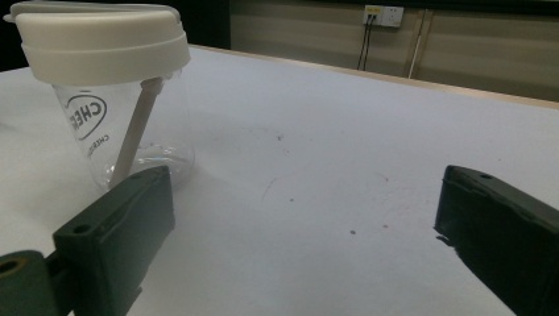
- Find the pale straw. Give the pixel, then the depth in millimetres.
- [135, 131], 168mm
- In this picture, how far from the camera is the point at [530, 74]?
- About 1232mm
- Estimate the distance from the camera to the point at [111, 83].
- About 143mm
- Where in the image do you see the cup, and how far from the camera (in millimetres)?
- [108, 92], 150mm
